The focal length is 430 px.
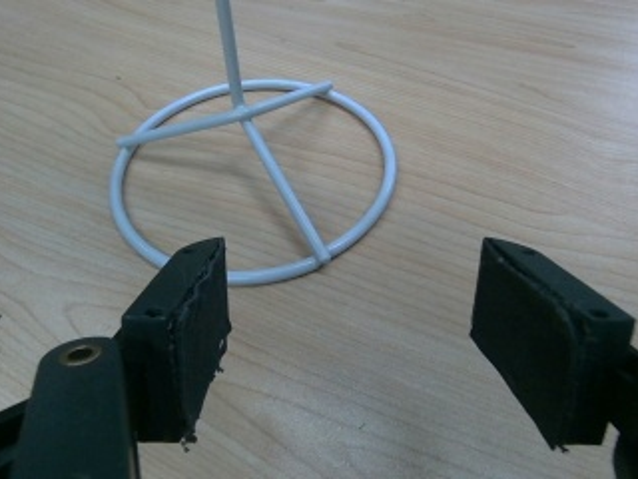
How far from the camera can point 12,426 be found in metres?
0.061

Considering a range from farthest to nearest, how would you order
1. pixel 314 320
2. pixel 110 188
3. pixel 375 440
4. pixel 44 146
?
pixel 44 146 → pixel 110 188 → pixel 314 320 → pixel 375 440

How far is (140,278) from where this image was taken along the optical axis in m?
0.175

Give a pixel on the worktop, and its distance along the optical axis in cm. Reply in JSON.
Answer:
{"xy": [539, 120], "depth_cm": 23.1}

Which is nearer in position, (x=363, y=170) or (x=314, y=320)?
(x=314, y=320)

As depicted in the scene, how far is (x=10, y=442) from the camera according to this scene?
62 mm

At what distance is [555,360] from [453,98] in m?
0.201

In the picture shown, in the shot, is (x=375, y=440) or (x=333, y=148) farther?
(x=333, y=148)

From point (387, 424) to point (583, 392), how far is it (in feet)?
0.271

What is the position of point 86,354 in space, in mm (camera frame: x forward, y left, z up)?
(66, 36, -18)

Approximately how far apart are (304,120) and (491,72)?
119 mm

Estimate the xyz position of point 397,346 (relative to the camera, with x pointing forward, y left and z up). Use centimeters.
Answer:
(15.6, -2.8, -3.8)

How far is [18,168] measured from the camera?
215 millimetres

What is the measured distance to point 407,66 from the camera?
26.4cm

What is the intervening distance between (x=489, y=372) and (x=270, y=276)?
0.284 ft

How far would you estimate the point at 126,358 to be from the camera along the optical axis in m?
0.069

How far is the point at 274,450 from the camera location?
0.136m

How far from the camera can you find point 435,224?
7.46 inches
